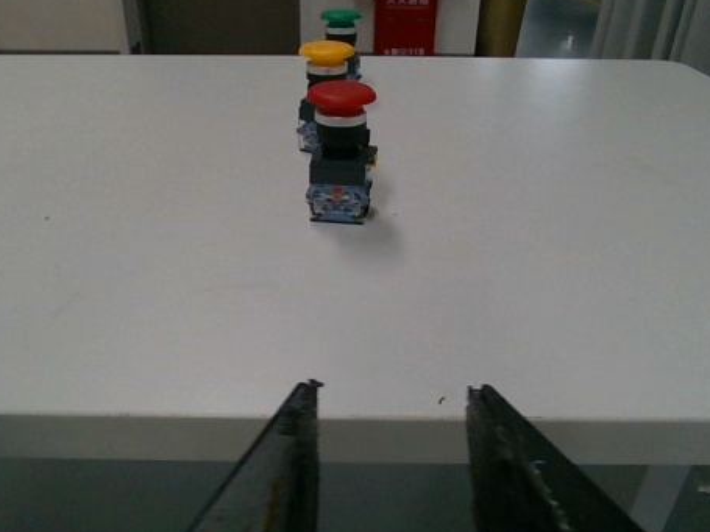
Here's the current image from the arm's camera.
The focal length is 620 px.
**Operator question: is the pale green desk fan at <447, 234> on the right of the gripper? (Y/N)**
pale green desk fan not visible

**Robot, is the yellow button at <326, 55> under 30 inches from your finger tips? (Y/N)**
Y

